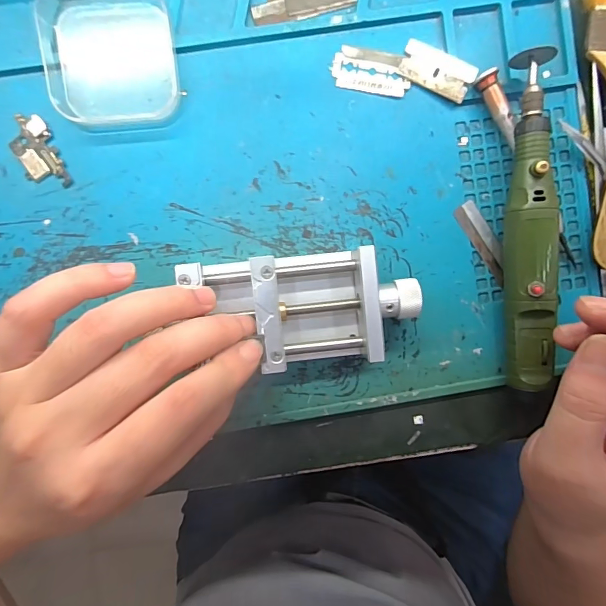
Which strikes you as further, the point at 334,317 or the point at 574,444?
the point at 334,317

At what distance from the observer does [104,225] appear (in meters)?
0.22

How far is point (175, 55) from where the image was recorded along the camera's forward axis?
0.21 m

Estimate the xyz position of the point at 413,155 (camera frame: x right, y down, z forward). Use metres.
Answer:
(0.062, -0.082, 0.222)

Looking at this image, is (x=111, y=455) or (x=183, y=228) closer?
(x=111, y=455)

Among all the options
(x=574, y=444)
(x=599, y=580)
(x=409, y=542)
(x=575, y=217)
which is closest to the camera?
(x=574, y=444)

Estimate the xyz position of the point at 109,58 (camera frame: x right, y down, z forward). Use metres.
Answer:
(-0.101, -0.128, 0.209)

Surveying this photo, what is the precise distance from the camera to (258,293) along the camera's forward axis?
7.56 inches

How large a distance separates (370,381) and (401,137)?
13.7 centimetres

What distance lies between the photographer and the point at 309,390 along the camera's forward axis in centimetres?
22.6

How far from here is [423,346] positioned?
0.744ft

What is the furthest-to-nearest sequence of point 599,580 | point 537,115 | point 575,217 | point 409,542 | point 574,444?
point 409,542 → point 599,580 → point 575,217 → point 537,115 → point 574,444

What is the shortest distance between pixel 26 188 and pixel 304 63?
0.540 feet

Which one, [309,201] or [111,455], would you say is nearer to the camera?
[111,455]

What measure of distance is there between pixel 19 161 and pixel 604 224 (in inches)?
12.47

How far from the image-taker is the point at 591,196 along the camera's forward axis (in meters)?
0.23

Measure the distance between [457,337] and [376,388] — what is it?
0.05m

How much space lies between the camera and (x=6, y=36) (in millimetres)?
209

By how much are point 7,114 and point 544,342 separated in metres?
0.31

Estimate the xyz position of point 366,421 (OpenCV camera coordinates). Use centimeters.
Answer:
(3.6, 6.8, 22.9)

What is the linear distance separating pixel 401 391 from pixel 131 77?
0.23 m

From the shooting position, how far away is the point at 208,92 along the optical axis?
0.710 feet

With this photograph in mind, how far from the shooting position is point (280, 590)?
32.7 centimetres
